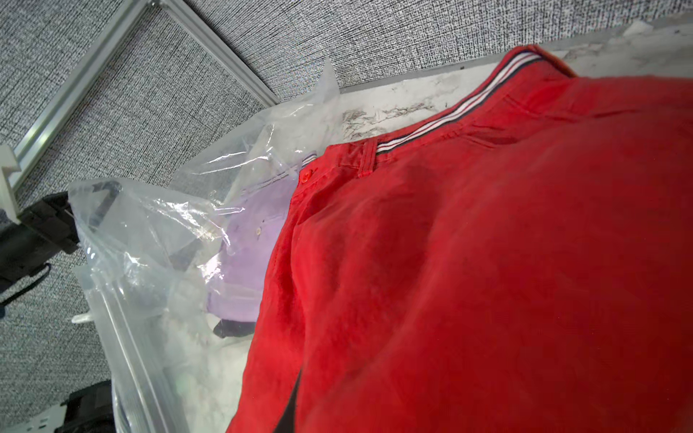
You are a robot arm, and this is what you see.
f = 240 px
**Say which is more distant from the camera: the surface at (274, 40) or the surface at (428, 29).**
The surface at (274, 40).

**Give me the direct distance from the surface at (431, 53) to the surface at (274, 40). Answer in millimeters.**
381 mm.

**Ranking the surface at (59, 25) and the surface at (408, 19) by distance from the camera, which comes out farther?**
The surface at (59, 25).

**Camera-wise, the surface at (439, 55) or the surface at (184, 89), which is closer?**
The surface at (439, 55).

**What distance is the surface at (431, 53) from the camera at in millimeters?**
413 mm.

